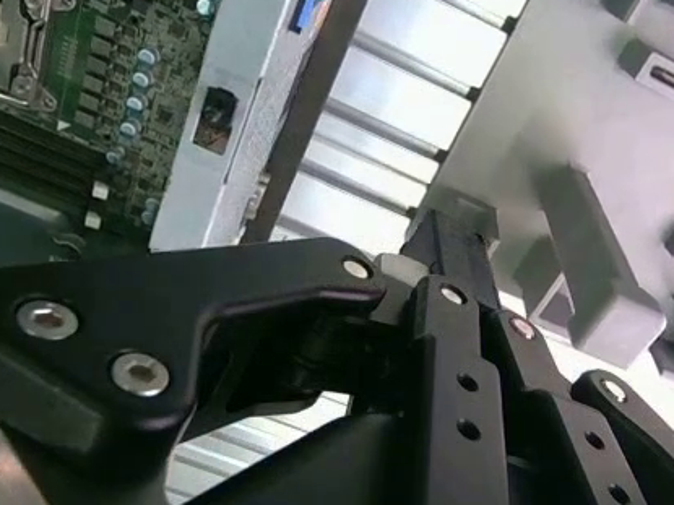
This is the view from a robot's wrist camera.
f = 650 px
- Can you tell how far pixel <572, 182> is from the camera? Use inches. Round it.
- 13 inches
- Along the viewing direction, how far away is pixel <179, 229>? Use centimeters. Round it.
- 21 centimeters
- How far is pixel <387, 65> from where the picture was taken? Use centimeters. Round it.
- 35 centimeters
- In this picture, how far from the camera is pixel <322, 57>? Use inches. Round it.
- 13 inches
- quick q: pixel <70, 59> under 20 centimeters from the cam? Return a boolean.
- false
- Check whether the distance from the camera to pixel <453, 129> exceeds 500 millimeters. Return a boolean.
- false
